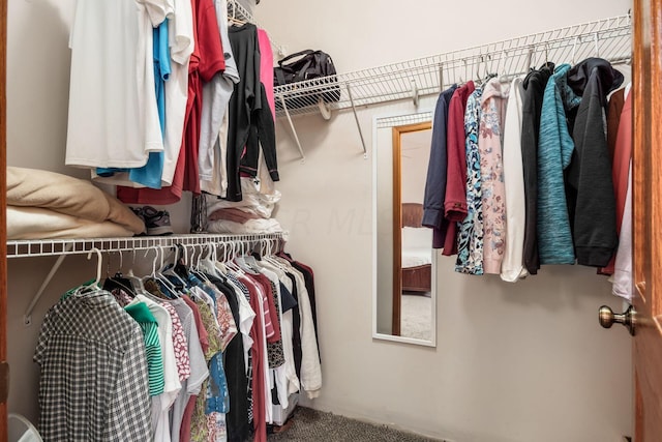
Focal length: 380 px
What's the distance to the folded blanket located at (67, 198) from the camera position?
=> About 1.4 meters from the camera.
distance from the folded blanket located at (67, 198) to the black duffel bag located at (307, 71)?
=> About 1.5 meters apart.
depth from camera for the black duffel bag
=> Looks like 2.3 meters.
I want to know how far the surface at (400, 126) is from the camera.
=> 2.4 meters, roughly.
Let me check the distance from the surface at (395, 177) to the surface at (545, 19).
=> I'd say 1.2 meters.
Give an estimate of the distance between the surface at (411, 158) and the surface at (400, 126).
=> They're about 0.2 meters apart.
How far does the surface at (545, 19) lie from the point of view of this shot?
=> 2.1 meters, roughly.
